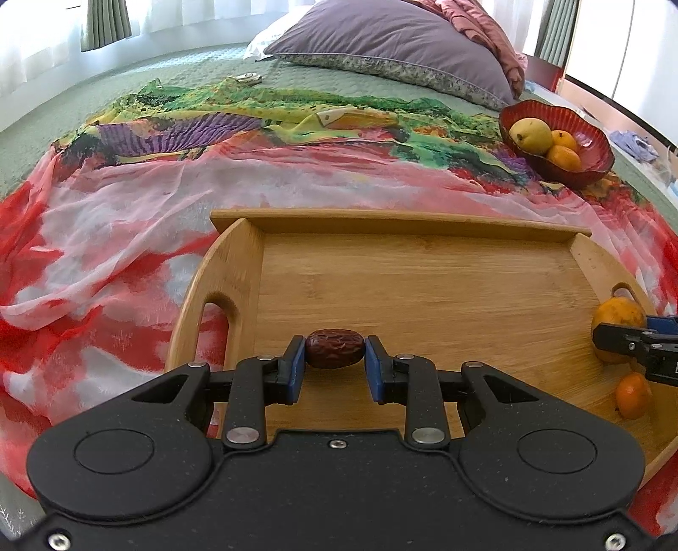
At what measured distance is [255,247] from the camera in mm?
218

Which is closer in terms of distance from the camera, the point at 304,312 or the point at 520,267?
the point at 304,312

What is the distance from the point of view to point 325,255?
0.23 m

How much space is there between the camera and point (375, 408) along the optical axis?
0.507 ft

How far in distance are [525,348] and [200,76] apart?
34.56 inches

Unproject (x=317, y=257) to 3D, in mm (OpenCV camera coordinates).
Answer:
(-14, -7, 225)

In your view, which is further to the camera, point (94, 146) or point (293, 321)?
point (94, 146)

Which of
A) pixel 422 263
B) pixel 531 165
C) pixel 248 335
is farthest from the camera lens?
pixel 531 165

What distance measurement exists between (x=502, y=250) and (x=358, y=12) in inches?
30.89

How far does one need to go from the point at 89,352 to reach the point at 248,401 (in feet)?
0.49

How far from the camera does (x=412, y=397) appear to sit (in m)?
0.08

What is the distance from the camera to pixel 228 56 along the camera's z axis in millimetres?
867

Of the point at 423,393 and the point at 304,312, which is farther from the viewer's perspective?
the point at 304,312

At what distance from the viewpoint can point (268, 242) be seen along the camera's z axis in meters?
0.23

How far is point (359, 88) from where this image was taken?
0.58 metres

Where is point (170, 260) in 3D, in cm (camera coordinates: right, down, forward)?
(-12.5, -0.5, 21.5)

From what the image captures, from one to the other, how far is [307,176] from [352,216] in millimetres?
93

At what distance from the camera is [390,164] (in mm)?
339

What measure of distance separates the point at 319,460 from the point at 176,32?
168.0 cm

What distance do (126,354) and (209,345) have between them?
5.6 cm

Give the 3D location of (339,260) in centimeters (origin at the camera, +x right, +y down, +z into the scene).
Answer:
(0.2, -0.5, 22.4)

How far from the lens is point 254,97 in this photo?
0.49m

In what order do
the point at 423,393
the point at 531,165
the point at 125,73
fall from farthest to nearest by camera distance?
1. the point at 125,73
2. the point at 531,165
3. the point at 423,393
